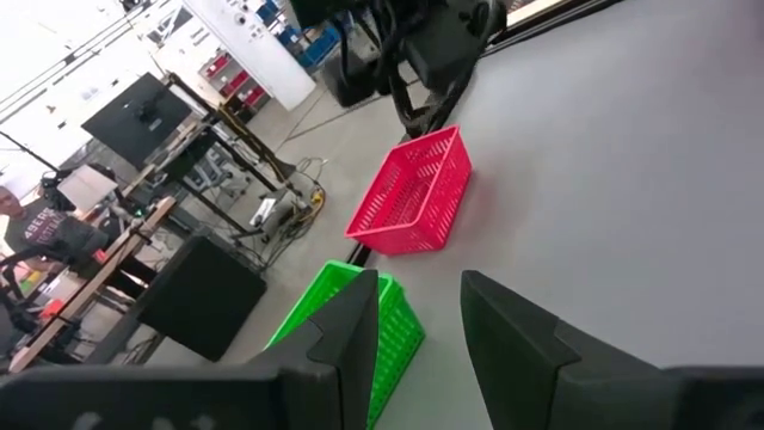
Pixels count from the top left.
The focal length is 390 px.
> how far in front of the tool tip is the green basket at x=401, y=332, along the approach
18 centimetres.
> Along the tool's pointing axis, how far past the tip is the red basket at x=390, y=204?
41 centimetres.
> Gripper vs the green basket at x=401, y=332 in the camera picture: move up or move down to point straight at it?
Down.
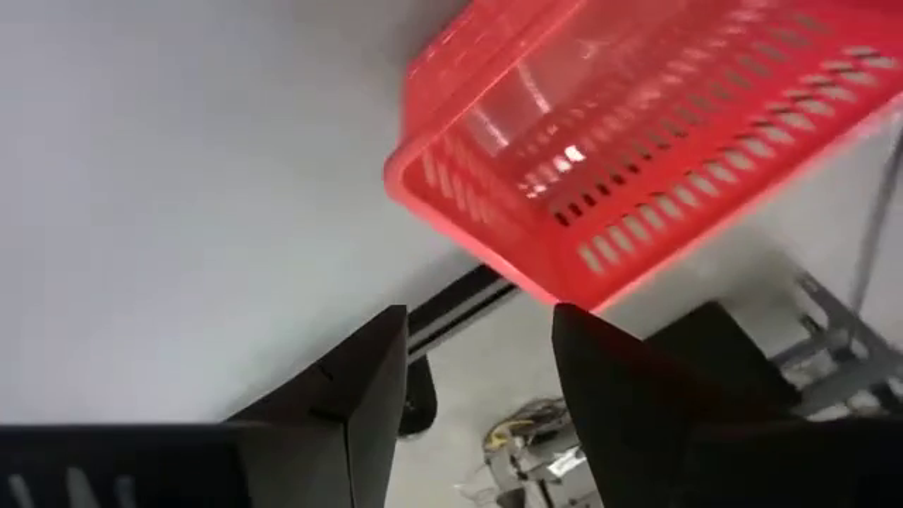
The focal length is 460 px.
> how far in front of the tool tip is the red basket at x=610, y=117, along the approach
11 centimetres.
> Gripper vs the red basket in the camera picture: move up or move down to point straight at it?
Up.
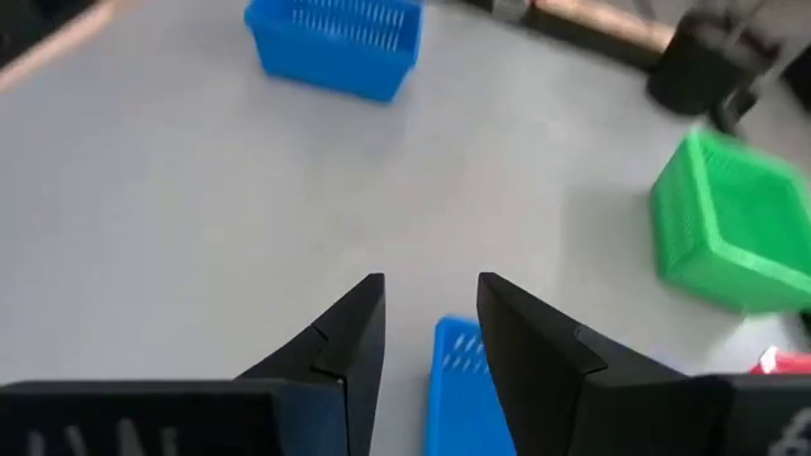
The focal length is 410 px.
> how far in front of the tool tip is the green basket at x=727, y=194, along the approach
30 centimetres.
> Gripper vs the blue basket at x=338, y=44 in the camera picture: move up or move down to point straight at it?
Up.
